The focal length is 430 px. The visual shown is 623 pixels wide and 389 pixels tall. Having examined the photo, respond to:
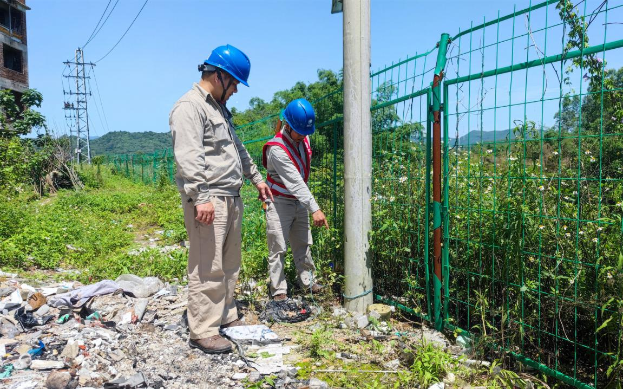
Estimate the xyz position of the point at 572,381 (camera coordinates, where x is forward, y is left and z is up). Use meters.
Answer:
(2.44, -1.49, -1.07)

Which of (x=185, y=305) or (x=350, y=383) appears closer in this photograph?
(x=350, y=383)

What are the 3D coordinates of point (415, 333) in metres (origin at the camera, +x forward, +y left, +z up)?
(3.41, -0.83, -1.11)

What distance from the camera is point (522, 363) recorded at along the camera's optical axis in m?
2.72

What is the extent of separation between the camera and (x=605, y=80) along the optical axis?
2225mm

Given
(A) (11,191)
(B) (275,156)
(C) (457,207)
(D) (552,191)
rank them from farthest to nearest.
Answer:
(A) (11,191)
(B) (275,156)
(C) (457,207)
(D) (552,191)

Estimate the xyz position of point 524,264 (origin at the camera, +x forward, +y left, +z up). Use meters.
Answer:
(2.69, -1.34, -0.44)

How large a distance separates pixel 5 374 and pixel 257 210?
4.03 metres

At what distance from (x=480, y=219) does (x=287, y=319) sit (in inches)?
72.2

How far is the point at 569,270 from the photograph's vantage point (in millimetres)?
2598

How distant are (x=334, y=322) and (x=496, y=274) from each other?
1.42m

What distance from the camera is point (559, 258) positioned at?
7.95ft

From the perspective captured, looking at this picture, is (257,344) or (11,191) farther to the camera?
(11,191)

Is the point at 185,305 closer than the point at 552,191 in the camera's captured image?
No

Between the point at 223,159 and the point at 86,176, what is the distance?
56.7ft

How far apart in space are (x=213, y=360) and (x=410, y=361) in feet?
4.55

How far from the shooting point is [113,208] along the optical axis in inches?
420

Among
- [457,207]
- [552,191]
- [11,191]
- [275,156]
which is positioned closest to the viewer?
[552,191]

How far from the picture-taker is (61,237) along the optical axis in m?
6.75

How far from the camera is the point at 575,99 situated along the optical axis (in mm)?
2346

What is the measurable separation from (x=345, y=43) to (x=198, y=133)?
152cm

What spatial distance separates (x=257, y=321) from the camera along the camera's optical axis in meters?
3.79

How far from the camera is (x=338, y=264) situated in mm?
4445
